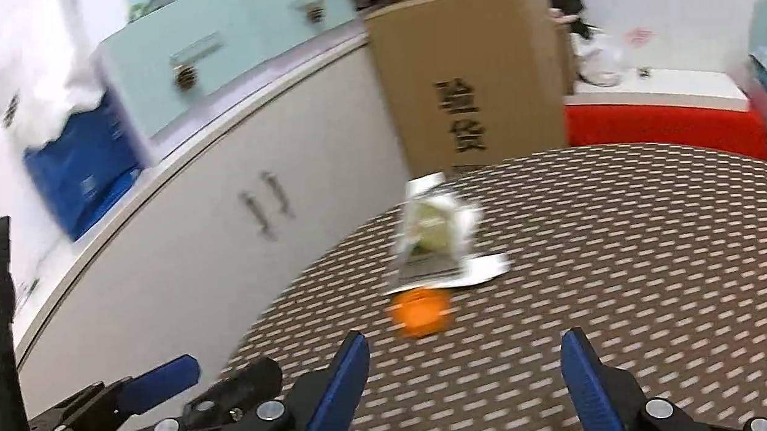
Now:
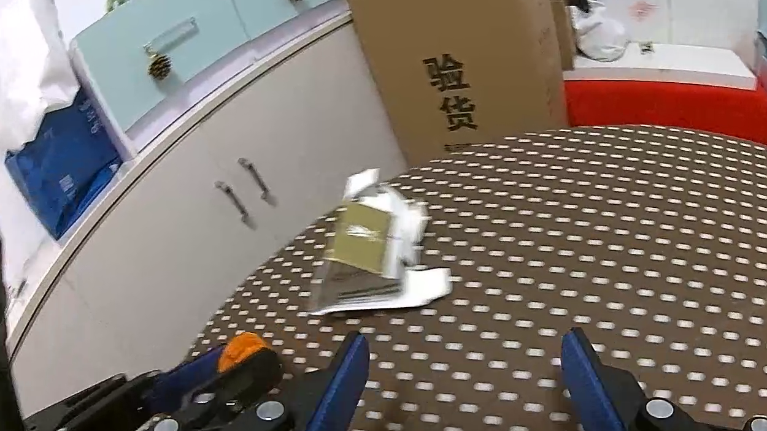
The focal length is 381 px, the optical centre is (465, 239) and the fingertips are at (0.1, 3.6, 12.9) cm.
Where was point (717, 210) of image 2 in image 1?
[713, 220]
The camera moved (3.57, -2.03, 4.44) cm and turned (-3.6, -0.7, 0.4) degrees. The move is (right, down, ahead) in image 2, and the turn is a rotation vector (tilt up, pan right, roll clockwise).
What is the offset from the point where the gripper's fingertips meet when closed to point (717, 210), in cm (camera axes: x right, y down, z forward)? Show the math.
Same point in image 1: (713, 220)
Lens distortion: too large to triangulate
Depth by eye ≈ 18.6 cm
Right of the camera ≈ 14.7 cm
Down from the camera ≈ -1.7 cm
From the fingertips = (right, down, depth) - fingertips = (14.7, -1.7, 18.6) - (0.1, 3.6, 12.9) = (14.6, -5.3, 5.7) cm
Would closing now pinch that exact spot? no
